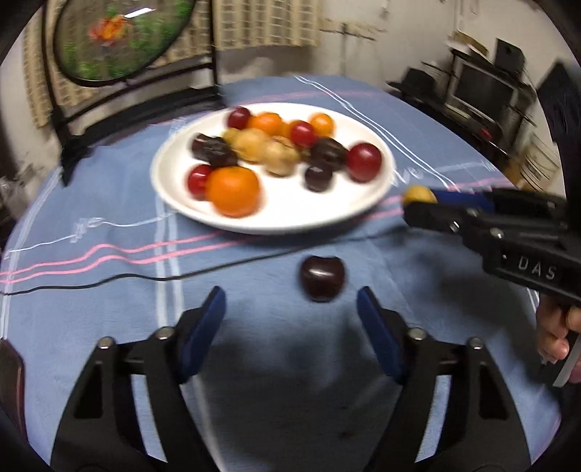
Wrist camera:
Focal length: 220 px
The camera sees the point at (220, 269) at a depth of 15.6 centimeters.
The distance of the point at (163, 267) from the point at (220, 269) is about 4.9 centimeters.
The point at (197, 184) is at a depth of 17.6 centimeters.
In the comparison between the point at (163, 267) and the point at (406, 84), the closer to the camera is the point at (163, 267).
